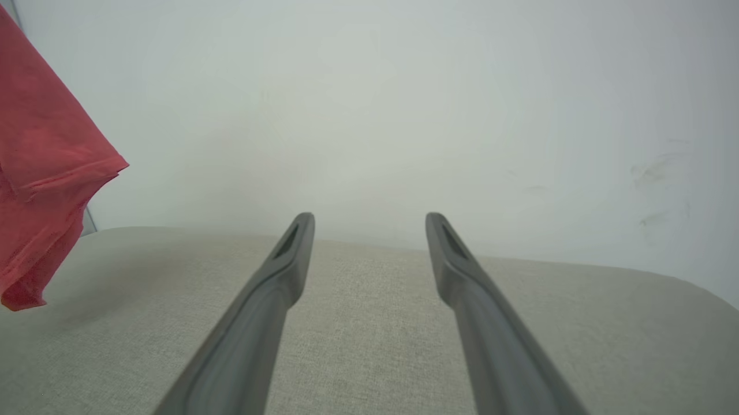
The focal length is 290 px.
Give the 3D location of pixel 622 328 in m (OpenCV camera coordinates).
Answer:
(0.268, 0.133, 0.284)

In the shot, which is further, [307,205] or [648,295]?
[307,205]

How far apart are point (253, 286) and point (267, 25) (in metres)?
0.62

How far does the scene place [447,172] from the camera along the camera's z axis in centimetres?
55.7

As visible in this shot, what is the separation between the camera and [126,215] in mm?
818

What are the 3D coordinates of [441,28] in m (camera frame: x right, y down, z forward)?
(0.126, -0.301, 0.479)

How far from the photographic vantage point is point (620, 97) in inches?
17.68

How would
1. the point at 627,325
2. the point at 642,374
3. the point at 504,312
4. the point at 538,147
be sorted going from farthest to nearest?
1. the point at 538,147
2. the point at 627,325
3. the point at 642,374
4. the point at 504,312

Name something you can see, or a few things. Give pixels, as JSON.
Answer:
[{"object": "garment", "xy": [40, 173]}]

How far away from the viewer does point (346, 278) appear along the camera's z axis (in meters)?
0.38

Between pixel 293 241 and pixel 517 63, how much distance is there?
53.0 cm

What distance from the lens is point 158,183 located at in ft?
2.44

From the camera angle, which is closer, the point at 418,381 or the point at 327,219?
the point at 418,381

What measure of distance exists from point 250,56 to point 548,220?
682mm

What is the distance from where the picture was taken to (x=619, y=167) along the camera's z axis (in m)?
0.48

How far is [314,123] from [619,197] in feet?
1.97

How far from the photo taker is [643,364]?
0.24 metres

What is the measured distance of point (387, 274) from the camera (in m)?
0.39
